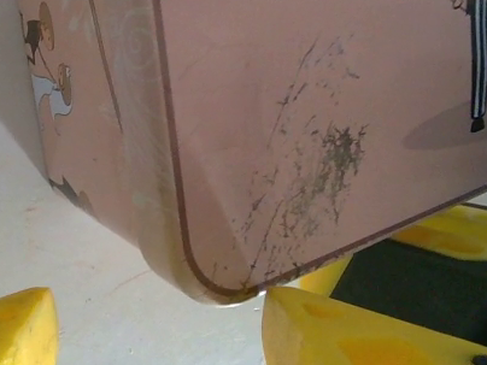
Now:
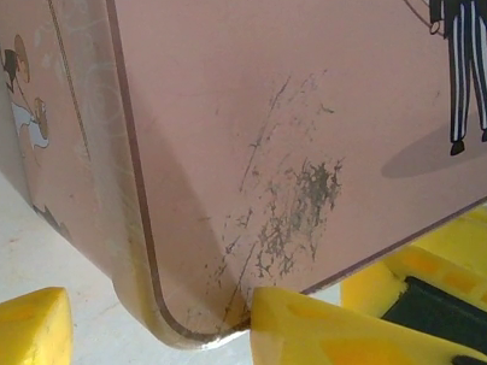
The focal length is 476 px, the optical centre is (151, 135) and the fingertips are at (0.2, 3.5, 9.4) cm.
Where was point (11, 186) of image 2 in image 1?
[29, 159]
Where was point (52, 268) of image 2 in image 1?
[68, 239]
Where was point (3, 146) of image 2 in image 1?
[21, 120]
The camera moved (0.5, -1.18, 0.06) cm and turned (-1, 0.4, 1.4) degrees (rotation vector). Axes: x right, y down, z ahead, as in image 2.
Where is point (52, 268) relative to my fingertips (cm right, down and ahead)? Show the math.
Same point in image 1: (68, 239)
Lens distortion: small
Without the rotation = (68, 239) rotated by (1, -0.4, -1.4) degrees = (67, 232)
Shift in y = 232 − 268 = -36 px
Pixels from centre = 232 − 135 = 97 px
Depth = (focal length × move down − pixels from centre × move ahead) / shift = (476 × (-1.18) − 97 × 0.06) / (-36) = (-561.68 − 5.82) / (-36) = -567.5 / (-36) = 15.8 cm
Right of the camera = (x − centre x) × depth / focal length = (52 − 151) × 15.8 / 476 = -3.3 cm
Down from the camera = (y − centre y) × depth / focal length = (268 − 135) × 15.8 / 476 = 4.4 cm
From the fingertips = (right, down, depth) − fingertips = (-3.3, 4.4, 15.8) − (0.2, 3.5, 9.4) = (-3.5, 0.9, 6.4) cm
Between the fingers? no
